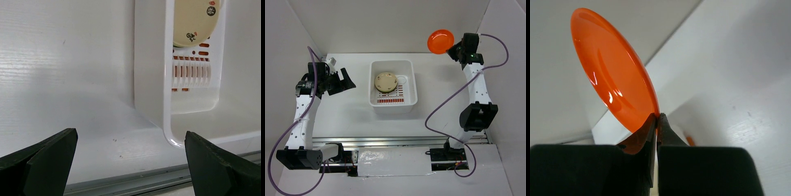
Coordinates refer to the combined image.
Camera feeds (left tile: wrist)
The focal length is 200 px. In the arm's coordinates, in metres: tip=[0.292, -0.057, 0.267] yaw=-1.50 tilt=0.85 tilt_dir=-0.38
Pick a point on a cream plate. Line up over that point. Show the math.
Cream plate: pixel (195, 15)
Spot straight below the gripper: (74, 103)
Offset right in the picture ≈ 0.223 m
Offset up in the picture ≈ 0.171 m
Picture right, in the arm's axes = (cos(yaw), sin(yaw)) = (cos(-1.50), sin(-1.50)) = (0.071, -0.997)
Picture up, in the arm's axes = (-sin(yaw), cos(yaw)) = (0.997, 0.071)
Move = offset right · picture right + offset up · picture up = 0.223 · (0.071, -0.997) + 0.171 · (0.997, 0.071) = (0.186, -0.210) m
New position = tip + move = (0.292, -0.057) + (0.186, -0.210) = (0.478, -0.267) m
Length of the move = √(0.186² + (-0.210)²) = 0.281 m
Already lined up (within 0.02 m)? 0.281 ≥ 0.02, so no
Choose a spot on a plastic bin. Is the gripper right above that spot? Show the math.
Plastic bin: pixel (150, 79)
Spot straight below the gripper: (74, 103)
Offset right in the picture ≈ 0.099 m
Offset up in the picture ≈ 0.044 m
Picture right, in the arm's axes = (cos(yaw), sin(yaw)) = (cos(-1.50), sin(-1.50)) = (0.071, -0.997)
Picture up, in the arm's axes = (-sin(yaw), cos(yaw)) = (0.997, 0.071)
Move = offset right · picture right + offset up · picture up = 0.099 · (0.071, -0.997) + 0.044 · (0.997, 0.071) = (0.051, -0.096) m
New position = tip + move = (0.292, -0.057) + (0.051, -0.096) = (0.343, -0.153) m
Length of the move = √(0.051² + (-0.096)²) = 0.109 m
Lined up (within 0.02 m)? 0.109 ≥ 0.02, so no
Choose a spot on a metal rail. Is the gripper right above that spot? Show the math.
Metal rail: pixel (127, 184)
Spot straight below the gripper: (74, 103)
Offset right in the picture ≈ 0.116 m
Offset up in the picture ≈ -0.197 m
Picture right, in the arm's axes = (cos(yaw), sin(yaw)) = (cos(-1.50), sin(-1.50)) = (0.071, -0.997)
Picture up, in the arm's axes = (-sin(yaw), cos(yaw)) = (0.997, 0.071)
Move = offset right · picture right + offset up · picture up = 0.116 · (0.071, -0.997) + (-0.197) · (0.997, 0.071) = (-0.188, -0.130) m
New position = tip + move = (0.292, -0.057) + (-0.188, -0.130) = (0.104, -0.187) m
Length of the move = √((-0.188)² + (-0.130)²) = 0.229 m
Lined up (within 0.02 m)? 0.229 ≥ 0.02, so no
